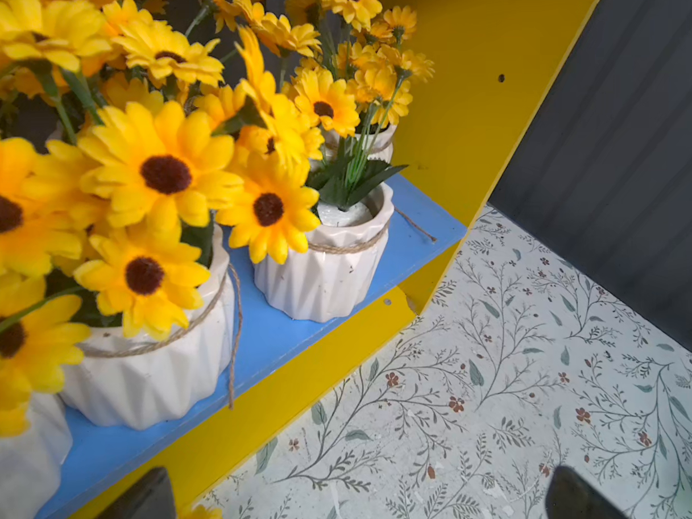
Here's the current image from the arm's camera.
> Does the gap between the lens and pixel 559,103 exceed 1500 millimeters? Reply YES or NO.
NO
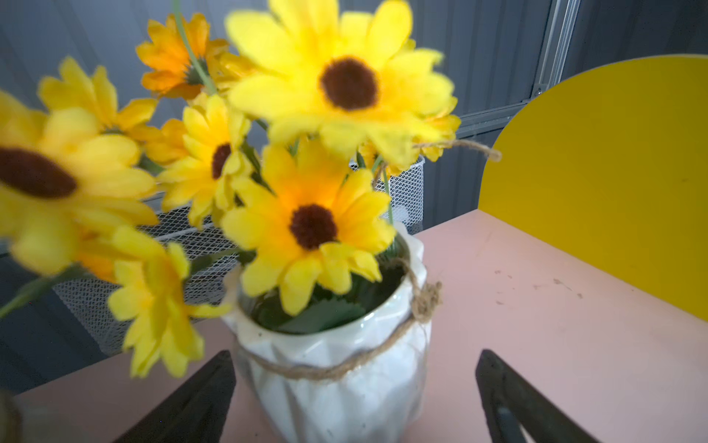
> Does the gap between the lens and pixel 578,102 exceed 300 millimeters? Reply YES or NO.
NO
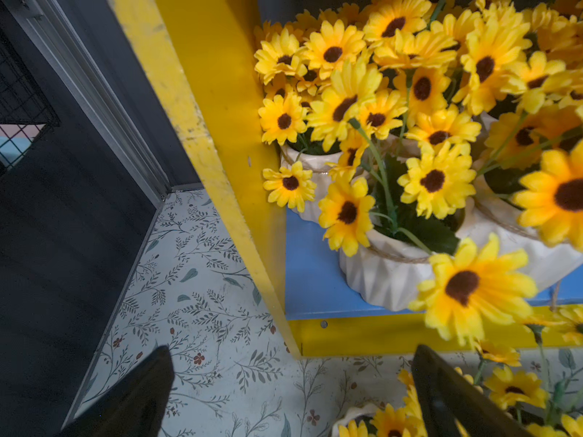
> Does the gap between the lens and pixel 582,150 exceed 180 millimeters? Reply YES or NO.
NO
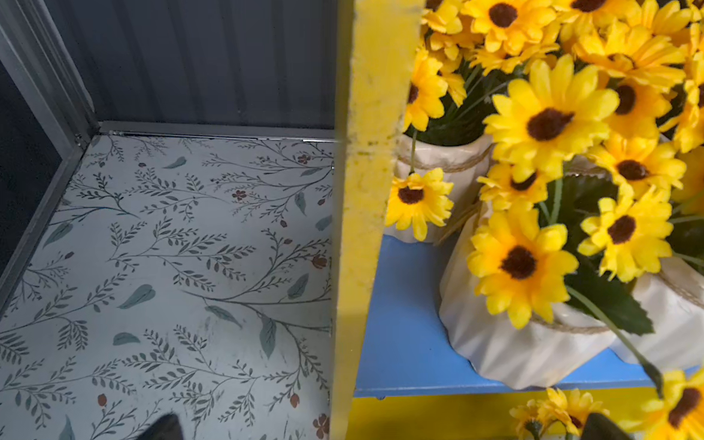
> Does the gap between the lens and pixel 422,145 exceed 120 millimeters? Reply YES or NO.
YES
